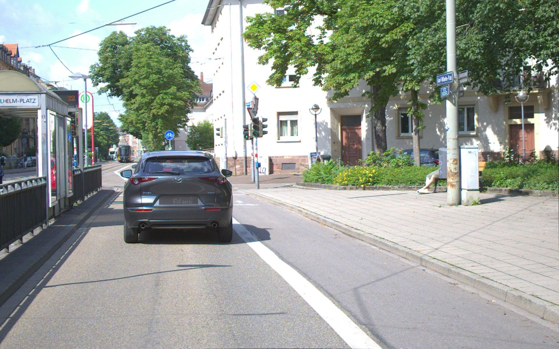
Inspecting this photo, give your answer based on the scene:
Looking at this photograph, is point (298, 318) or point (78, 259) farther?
point (78, 259)

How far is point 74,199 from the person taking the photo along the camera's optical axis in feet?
75.7

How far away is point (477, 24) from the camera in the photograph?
26874 millimetres

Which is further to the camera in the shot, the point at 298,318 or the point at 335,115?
the point at 335,115

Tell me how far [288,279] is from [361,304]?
1923mm

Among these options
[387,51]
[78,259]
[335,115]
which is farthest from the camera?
[335,115]

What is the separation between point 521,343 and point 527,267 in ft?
13.1

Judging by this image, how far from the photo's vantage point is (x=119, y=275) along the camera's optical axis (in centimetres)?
1244

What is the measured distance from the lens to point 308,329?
28.2 feet

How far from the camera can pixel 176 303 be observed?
10.1 m

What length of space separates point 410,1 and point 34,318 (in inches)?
920

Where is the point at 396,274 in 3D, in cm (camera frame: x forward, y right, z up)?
(1241, 148, -128)

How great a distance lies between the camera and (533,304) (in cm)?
951

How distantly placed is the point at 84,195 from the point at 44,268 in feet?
47.3

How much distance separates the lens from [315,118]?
54.6m

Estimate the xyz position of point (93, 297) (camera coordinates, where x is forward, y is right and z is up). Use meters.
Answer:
(10.47, -1.93, -1.32)

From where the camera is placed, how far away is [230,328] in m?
8.67

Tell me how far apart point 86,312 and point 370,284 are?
3.51 metres

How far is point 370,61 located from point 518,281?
25.3 m

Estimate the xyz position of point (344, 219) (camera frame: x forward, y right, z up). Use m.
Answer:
(20.78, 1.39, -1.01)

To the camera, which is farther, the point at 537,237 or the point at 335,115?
the point at 335,115

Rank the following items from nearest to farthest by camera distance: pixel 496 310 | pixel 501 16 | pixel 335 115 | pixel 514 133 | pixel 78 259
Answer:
pixel 496 310, pixel 78 259, pixel 501 16, pixel 514 133, pixel 335 115

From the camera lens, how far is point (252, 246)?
16100mm
